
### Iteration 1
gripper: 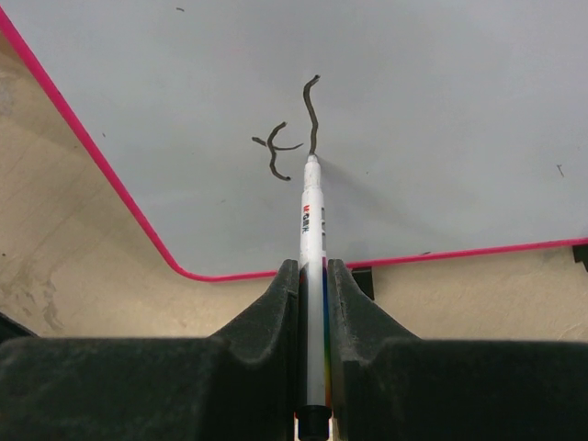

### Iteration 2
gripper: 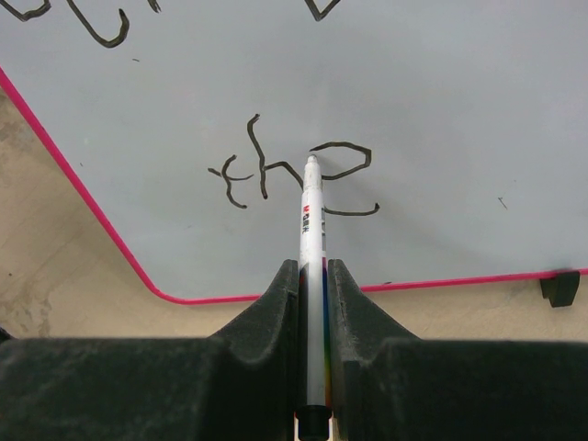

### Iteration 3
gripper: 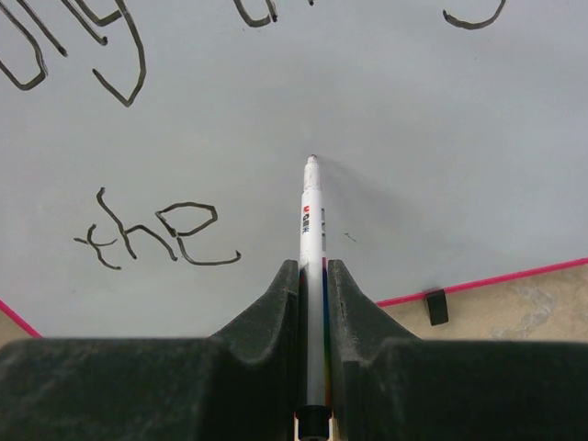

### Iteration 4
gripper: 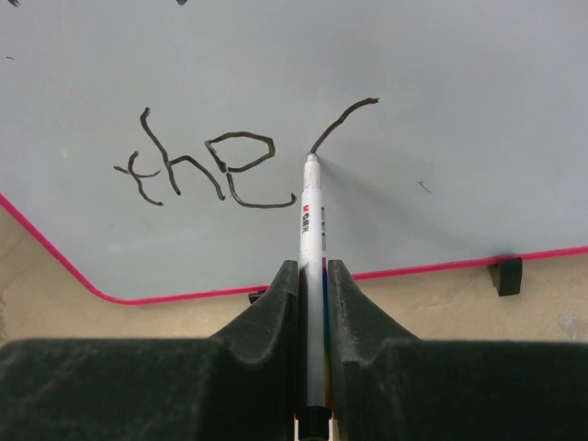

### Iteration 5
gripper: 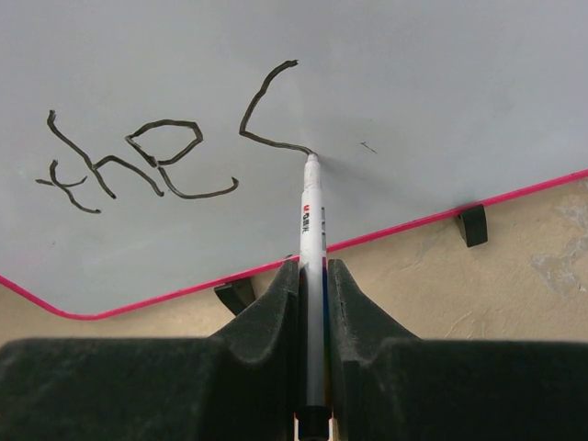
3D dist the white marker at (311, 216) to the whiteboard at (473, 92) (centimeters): 9.2
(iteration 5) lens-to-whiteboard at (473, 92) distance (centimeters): 17.3
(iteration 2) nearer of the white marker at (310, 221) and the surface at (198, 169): white marker at (310, 221)
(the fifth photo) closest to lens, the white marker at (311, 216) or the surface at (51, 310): white marker at (311, 216)
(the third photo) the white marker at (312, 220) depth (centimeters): 15.0
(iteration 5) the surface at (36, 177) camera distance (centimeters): 20.2
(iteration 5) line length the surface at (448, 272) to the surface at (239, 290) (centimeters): 14.1
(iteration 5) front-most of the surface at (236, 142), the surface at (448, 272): surface at (236, 142)
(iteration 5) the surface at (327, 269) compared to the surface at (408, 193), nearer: surface at (327, 269)
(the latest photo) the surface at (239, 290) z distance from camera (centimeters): 27.2
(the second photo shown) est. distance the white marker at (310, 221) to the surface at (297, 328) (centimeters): 8.3
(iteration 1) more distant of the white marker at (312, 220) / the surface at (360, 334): white marker at (312, 220)
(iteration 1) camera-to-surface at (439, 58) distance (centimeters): 15.9
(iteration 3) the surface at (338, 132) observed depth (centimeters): 19.8
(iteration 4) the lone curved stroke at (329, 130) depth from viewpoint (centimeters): 18.7
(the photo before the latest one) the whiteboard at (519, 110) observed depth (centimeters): 16.7
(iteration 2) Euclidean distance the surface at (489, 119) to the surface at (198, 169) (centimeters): 14.8
